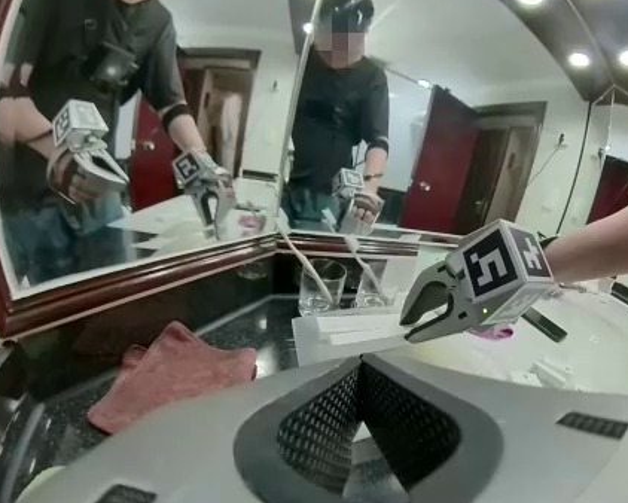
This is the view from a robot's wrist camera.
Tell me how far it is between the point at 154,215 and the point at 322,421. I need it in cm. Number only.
90
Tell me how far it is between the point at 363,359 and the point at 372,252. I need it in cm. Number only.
36
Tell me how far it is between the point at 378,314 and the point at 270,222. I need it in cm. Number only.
23
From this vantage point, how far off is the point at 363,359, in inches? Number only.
4
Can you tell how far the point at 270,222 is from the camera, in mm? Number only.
378
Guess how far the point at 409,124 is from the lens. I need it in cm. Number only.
199
